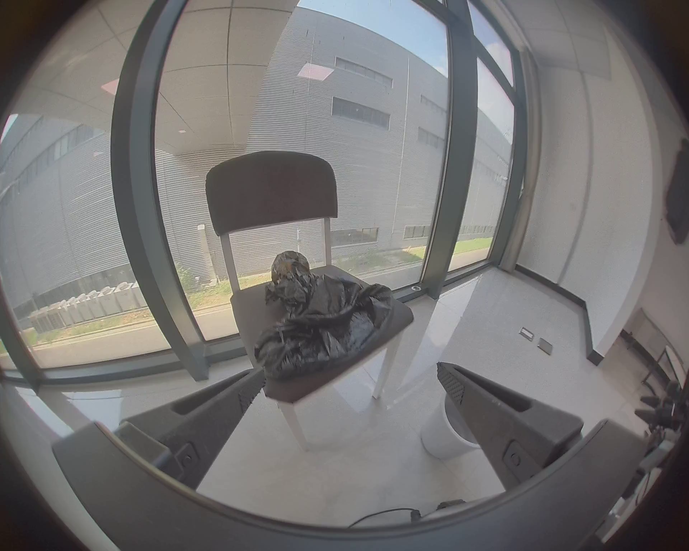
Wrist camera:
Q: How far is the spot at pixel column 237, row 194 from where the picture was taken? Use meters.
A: approximately 0.404 meters
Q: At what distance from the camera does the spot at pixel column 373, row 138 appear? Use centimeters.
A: approximately 73.3 centimeters
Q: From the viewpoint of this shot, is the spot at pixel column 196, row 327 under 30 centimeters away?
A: no
